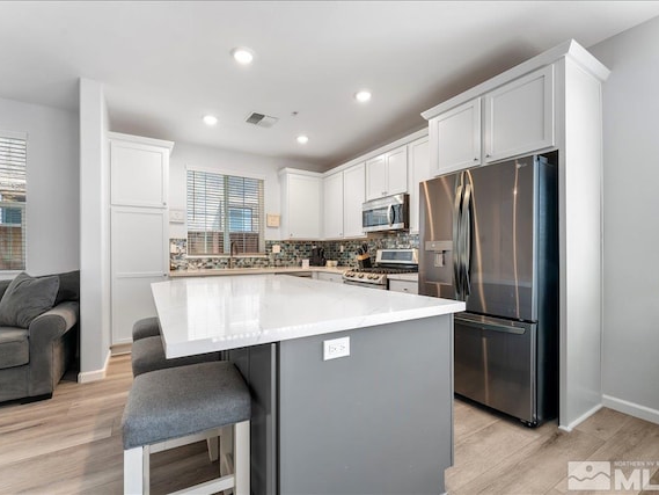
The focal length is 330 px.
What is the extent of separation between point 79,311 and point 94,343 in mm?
366

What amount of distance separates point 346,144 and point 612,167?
298cm

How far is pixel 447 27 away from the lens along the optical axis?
2.22 meters

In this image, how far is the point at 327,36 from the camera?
230 cm

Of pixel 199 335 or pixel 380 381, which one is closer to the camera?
pixel 199 335

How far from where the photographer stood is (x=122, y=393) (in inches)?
101

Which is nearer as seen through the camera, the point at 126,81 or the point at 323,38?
the point at 323,38

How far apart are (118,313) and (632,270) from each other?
4504 mm

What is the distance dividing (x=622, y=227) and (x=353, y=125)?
2.71 m

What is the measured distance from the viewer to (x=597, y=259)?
2413mm

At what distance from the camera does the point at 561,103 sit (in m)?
2.15

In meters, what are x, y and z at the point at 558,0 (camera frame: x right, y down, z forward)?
(1.36, -1.47, 1.99)

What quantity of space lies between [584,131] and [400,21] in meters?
1.46

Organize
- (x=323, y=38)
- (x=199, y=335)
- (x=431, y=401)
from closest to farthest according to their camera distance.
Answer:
1. (x=199, y=335)
2. (x=431, y=401)
3. (x=323, y=38)

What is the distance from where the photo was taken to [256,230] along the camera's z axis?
5.09 metres

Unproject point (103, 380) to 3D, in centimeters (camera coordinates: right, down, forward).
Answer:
(-202, 119, 283)

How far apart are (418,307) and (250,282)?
1.38 meters

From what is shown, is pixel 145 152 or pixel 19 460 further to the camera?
pixel 145 152

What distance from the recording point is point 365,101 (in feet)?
10.8

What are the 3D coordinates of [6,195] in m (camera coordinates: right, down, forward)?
(-3.38, -0.55, 3.27)

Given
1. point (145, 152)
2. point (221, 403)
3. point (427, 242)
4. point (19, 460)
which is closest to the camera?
point (221, 403)

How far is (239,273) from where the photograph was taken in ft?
14.1

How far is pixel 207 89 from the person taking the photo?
3.00m
